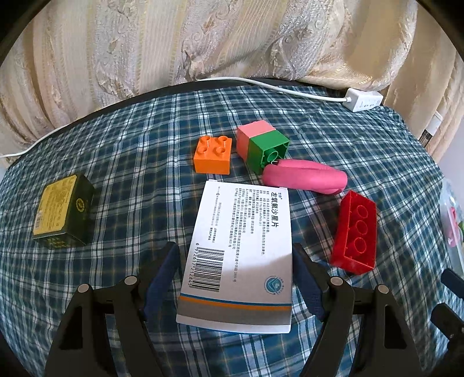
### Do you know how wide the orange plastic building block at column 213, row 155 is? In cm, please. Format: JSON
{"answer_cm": 3.2}

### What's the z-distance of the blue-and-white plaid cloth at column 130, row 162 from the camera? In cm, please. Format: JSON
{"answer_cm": 17.1}

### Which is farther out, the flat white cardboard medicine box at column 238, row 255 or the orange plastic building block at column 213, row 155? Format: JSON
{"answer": "orange plastic building block"}

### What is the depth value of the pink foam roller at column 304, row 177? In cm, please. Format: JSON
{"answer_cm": 12.9}

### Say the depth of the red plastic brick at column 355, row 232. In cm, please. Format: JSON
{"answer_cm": 11.0}

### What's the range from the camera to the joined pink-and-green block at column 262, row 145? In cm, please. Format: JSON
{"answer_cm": 14.2}

